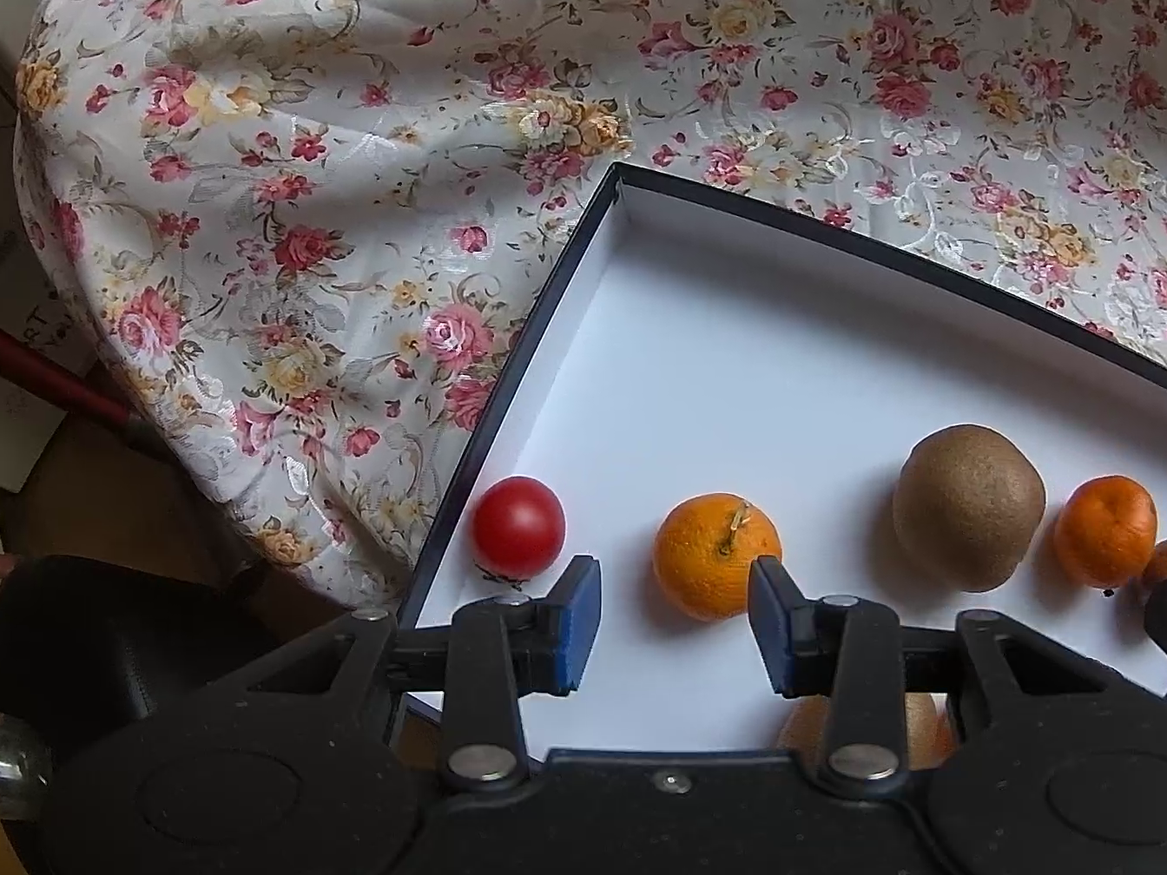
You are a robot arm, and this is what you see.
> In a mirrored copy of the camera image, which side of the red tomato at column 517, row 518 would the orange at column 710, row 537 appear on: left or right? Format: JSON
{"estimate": "left"}
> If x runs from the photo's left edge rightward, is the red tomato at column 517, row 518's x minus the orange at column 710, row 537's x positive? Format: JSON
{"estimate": "no"}
